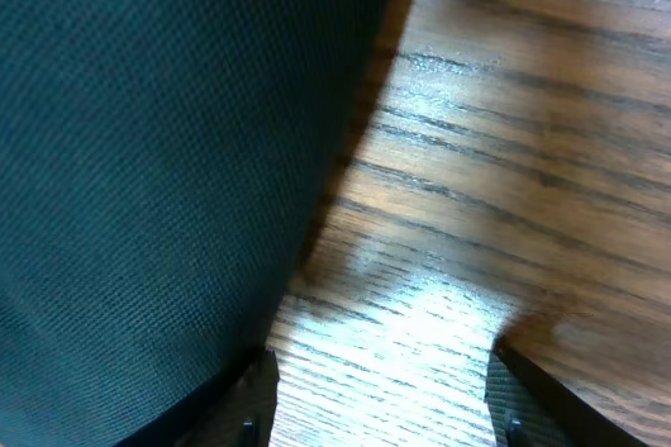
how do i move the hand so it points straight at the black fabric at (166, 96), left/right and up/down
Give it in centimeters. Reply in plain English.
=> I'd say 3cm to the left and 6cm up.
